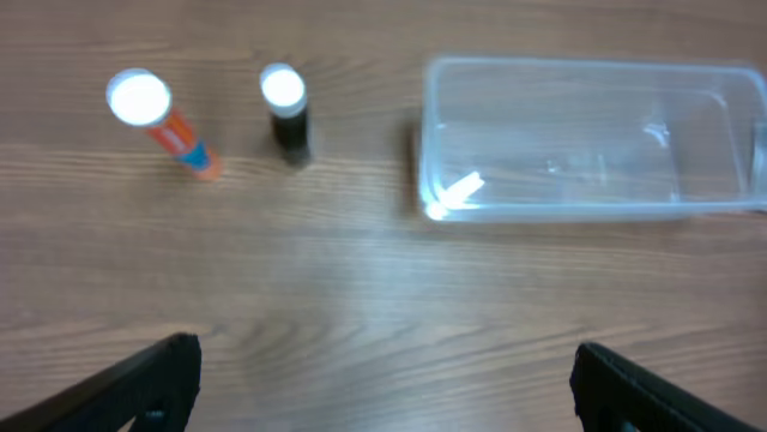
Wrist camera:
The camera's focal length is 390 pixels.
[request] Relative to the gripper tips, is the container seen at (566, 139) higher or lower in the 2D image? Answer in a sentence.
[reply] The container seen at (566, 139) is higher in the 2D image.
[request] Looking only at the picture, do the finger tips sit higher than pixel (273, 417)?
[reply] Yes.
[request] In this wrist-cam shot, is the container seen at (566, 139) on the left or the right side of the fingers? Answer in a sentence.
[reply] With respect to the fingers, the container seen at (566, 139) is located on the right.
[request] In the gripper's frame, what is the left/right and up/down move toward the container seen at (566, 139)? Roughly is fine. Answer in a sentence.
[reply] The in-plane displacement from the gripper axis to the container seen at (566, 139) amounts to 20 centimeters right and 4 centimeters down.
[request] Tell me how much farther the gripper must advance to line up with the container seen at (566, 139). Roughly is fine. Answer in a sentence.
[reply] Projected onto the approach axis, the distance from the fingertips to the container seen at (566, 139) comes to 36 centimeters.
